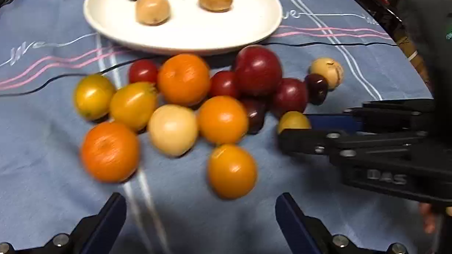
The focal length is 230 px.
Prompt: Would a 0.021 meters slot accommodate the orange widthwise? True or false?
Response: false

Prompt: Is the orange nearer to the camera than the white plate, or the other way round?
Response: orange

